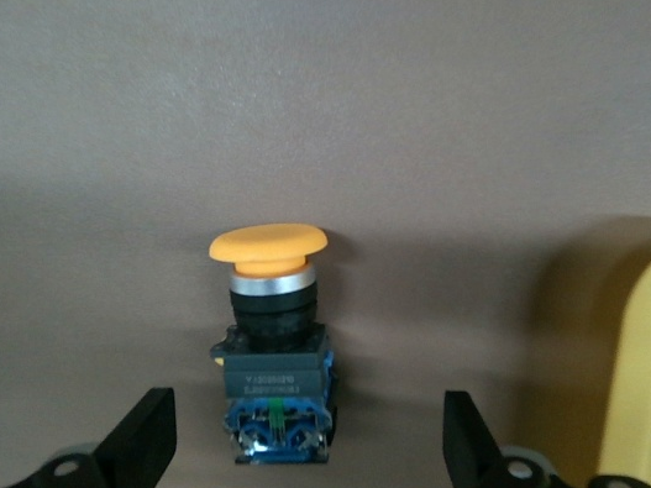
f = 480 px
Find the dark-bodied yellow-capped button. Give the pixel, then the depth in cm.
272,340, 15.7 centimeters

